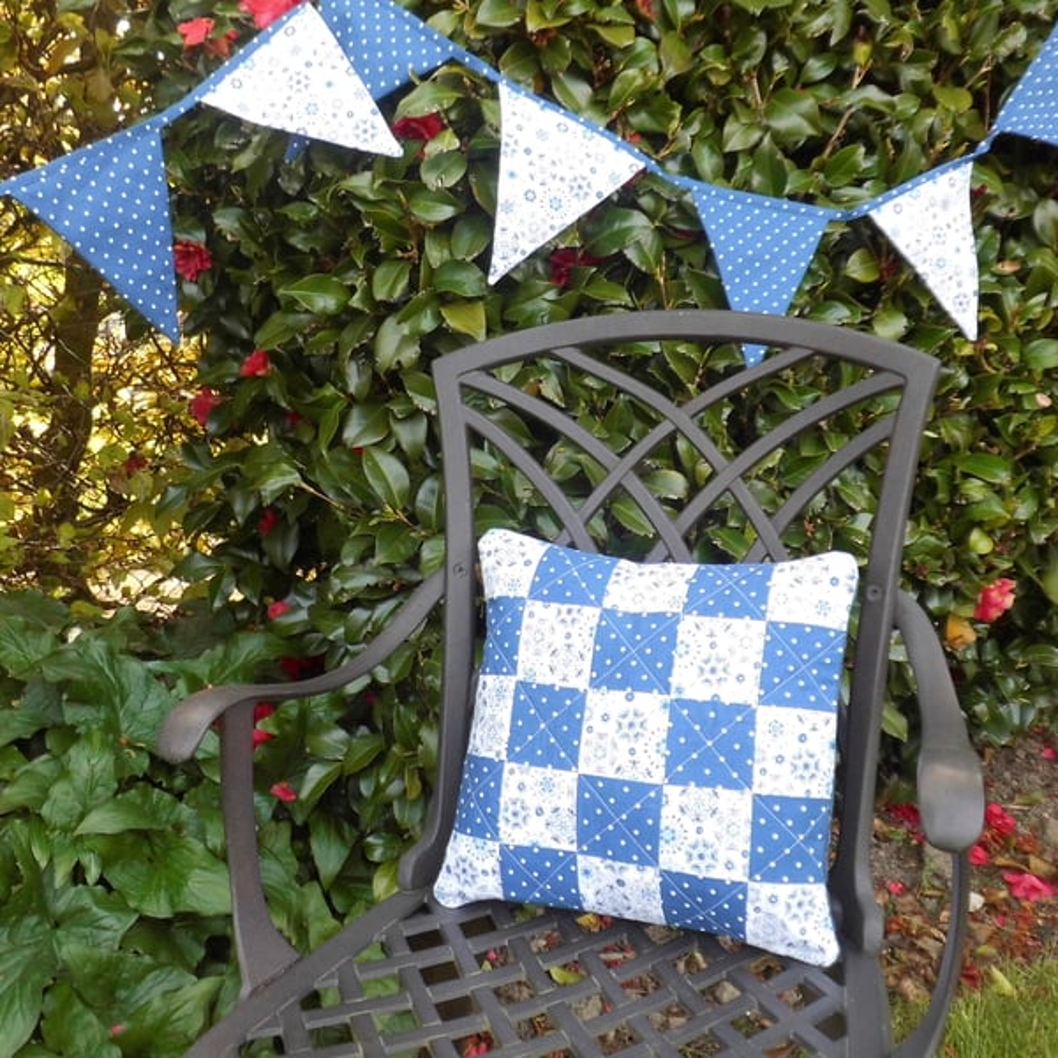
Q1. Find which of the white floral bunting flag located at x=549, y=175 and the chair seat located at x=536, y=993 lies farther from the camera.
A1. The white floral bunting flag.

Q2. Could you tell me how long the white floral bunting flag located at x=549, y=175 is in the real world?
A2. 21 cm.

